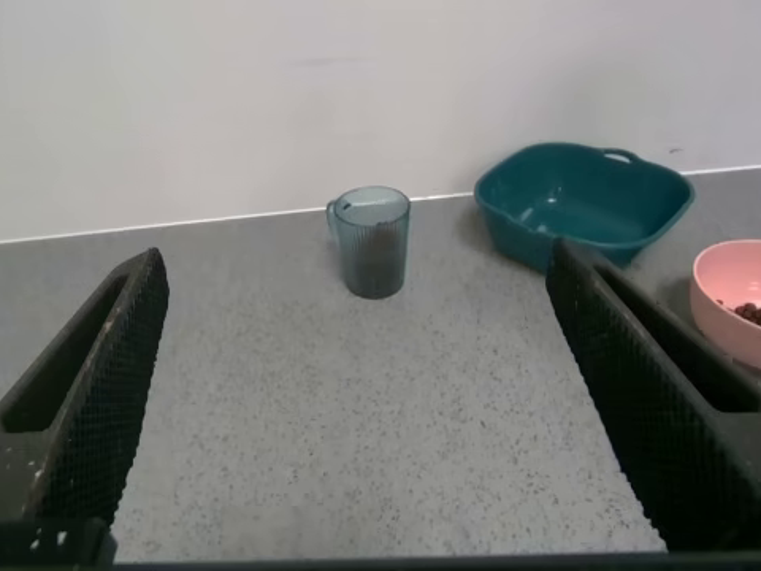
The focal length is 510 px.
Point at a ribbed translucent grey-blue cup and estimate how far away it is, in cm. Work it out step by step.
Pixel: (370, 251)
Opposite edges: (368, 187), (368, 297)
Size in the image = 297 − 187 = 110 px
True size ≈ 12.9 cm
Depth = focal length × true size ÷ size in the image = 510 × 12.9 ÷ 110 = 59.8 cm
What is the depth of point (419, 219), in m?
0.73
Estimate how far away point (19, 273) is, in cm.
73.8
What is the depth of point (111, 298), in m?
0.10
